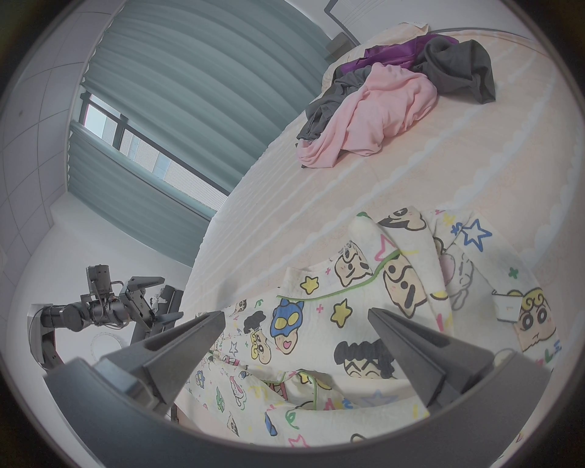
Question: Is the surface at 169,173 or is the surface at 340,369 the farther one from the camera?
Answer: the surface at 169,173

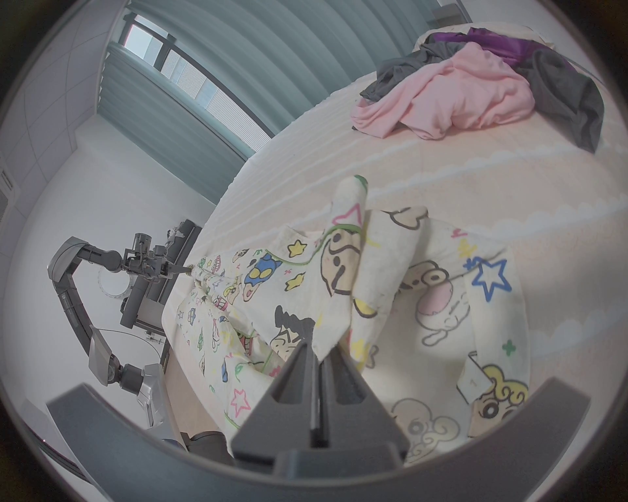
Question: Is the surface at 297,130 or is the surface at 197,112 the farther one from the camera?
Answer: the surface at 197,112

